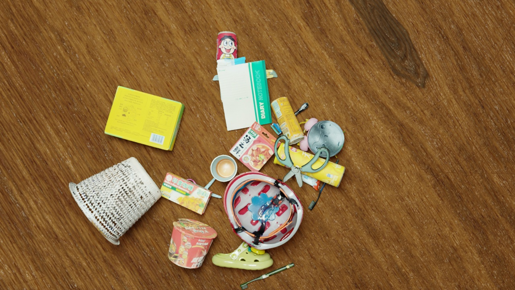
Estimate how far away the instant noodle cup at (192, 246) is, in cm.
112.4
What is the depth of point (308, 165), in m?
1.103
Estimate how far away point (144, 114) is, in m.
1.135
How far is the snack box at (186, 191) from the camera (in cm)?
116.6
